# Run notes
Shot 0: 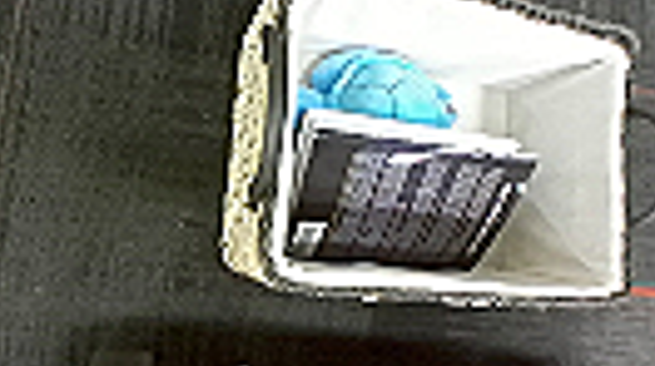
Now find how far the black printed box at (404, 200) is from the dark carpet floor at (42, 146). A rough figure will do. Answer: Around 37 cm.
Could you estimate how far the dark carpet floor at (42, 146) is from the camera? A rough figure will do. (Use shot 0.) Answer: Depth: 44 cm.
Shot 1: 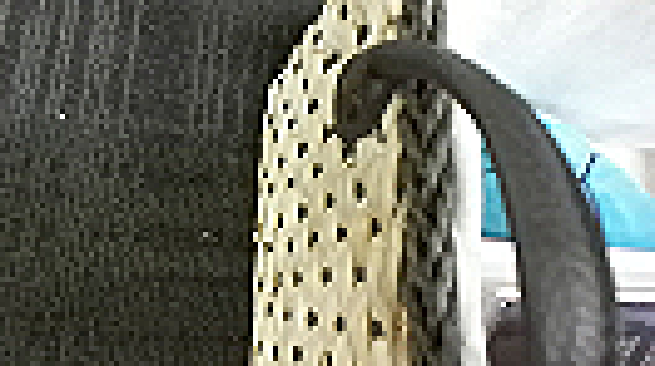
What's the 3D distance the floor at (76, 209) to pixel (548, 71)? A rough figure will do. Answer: Just about 28 cm.
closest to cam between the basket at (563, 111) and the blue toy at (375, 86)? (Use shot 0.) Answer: Looks like the blue toy.
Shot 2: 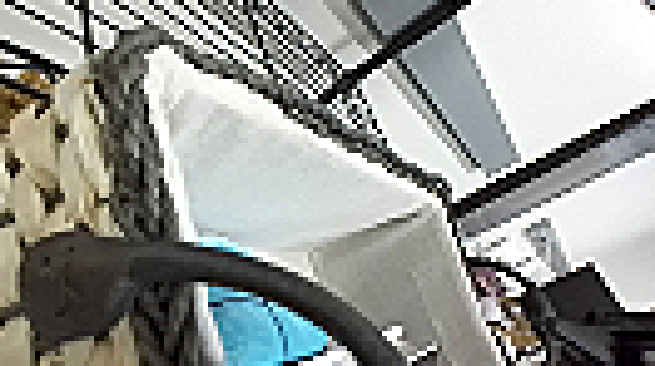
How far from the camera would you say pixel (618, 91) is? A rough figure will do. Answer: Around 134 cm.
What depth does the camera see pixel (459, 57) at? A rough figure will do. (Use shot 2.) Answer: 94 cm, roughly.
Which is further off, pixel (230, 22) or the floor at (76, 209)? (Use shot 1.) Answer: pixel (230, 22)
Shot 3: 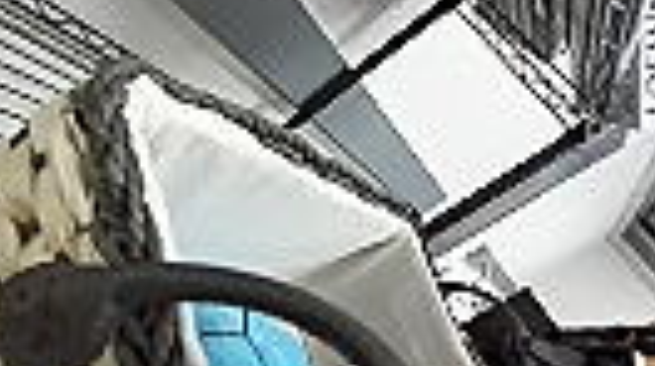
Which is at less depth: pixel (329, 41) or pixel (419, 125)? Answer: Pixel (329, 41), I think.
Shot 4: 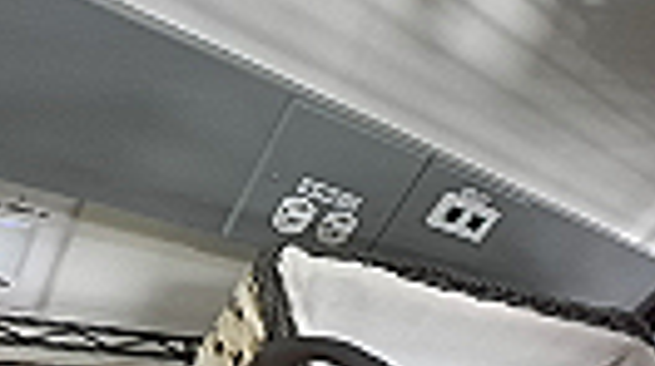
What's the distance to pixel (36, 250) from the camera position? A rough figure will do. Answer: Around 33 cm.
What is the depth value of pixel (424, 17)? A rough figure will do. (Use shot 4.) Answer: Roughly 34 cm from the viewpoint.
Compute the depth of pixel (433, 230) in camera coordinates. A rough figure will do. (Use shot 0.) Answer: The depth is 49 cm.
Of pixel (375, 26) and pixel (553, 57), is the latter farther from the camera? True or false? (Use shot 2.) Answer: true
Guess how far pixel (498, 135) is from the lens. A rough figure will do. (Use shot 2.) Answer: Maybe 130 cm.
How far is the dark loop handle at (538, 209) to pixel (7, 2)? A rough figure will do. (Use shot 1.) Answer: ~29 cm
